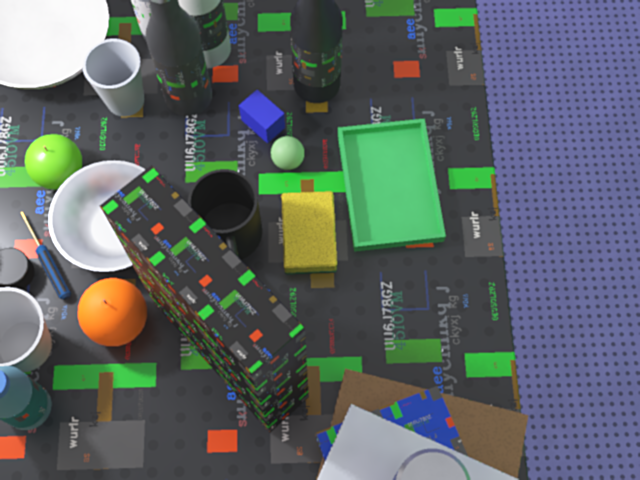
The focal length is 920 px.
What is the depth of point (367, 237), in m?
1.087
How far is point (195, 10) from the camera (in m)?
1.058
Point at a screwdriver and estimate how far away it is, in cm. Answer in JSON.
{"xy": [50, 267], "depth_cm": 106.2}
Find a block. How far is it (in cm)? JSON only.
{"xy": [262, 116], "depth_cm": 110.8}
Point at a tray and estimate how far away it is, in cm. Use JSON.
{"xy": [390, 185], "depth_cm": 111.2}
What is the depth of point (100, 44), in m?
1.088
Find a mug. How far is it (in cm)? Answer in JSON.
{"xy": [229, 209], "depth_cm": 109.9}
